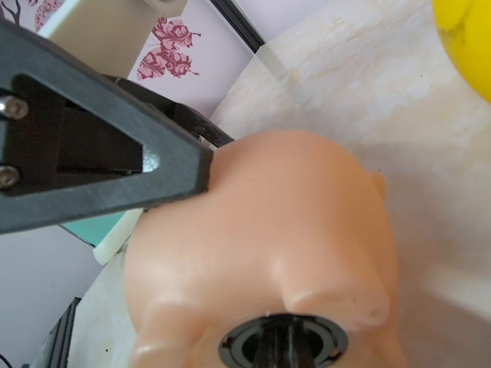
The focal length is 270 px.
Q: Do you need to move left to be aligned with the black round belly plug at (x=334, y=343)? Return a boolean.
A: False
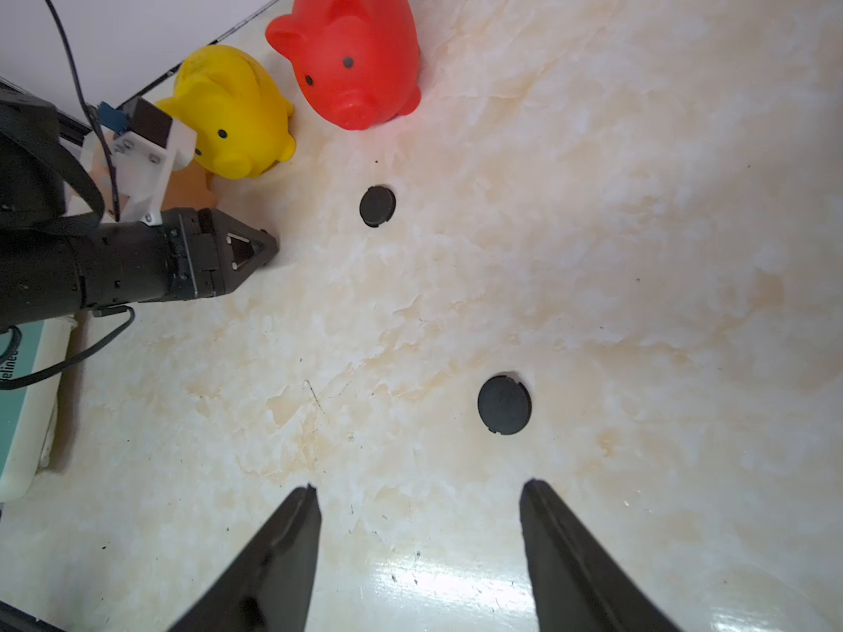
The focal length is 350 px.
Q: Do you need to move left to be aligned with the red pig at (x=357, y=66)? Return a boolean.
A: True
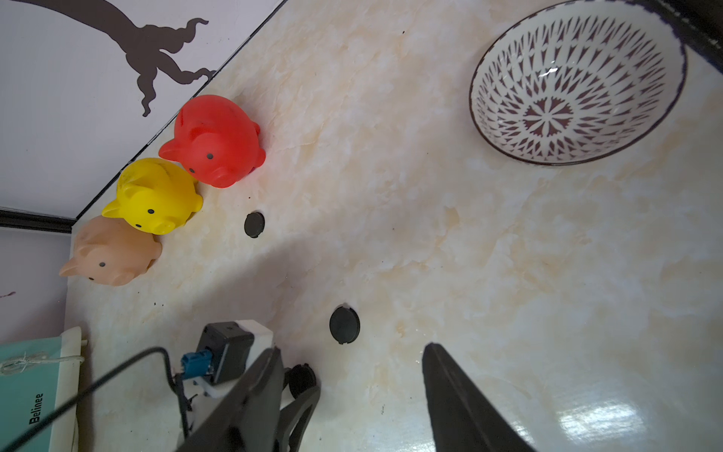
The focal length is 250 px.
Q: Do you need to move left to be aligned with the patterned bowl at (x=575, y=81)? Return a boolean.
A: False
